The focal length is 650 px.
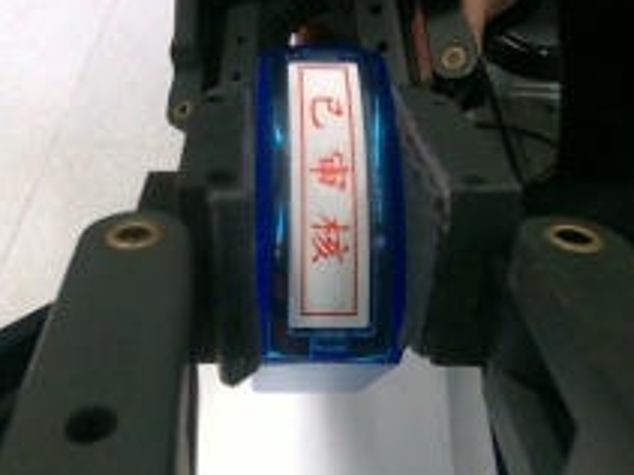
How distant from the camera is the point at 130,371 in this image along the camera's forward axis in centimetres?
5.8

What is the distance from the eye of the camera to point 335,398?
244 mm

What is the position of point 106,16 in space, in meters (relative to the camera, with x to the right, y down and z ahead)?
(-0.132, -0.139, 0.394)

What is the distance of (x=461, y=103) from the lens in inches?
5.98

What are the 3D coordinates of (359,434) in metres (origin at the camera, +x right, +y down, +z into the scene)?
(0.014, 0.069, 0.236)

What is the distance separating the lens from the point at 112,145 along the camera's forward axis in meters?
0.321

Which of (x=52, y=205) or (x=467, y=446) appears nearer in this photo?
(x=467, y=446)

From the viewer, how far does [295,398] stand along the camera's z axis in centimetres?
24.3

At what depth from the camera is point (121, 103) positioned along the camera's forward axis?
34.2 cm

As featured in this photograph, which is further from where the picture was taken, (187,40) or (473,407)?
(473,407)

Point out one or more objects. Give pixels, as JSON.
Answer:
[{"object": "blue see-through stamp", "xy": [329, 214]}]

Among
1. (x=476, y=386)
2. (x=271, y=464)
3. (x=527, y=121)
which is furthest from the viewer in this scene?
(x=527, y=121)

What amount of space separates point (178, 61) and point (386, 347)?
0.357 ft

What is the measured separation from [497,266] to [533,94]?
1.287 meters

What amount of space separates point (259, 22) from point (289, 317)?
4.03 inches

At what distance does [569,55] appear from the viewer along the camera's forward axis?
398mm

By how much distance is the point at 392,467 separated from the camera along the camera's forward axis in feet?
0.753

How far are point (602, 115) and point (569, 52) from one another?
52 mm
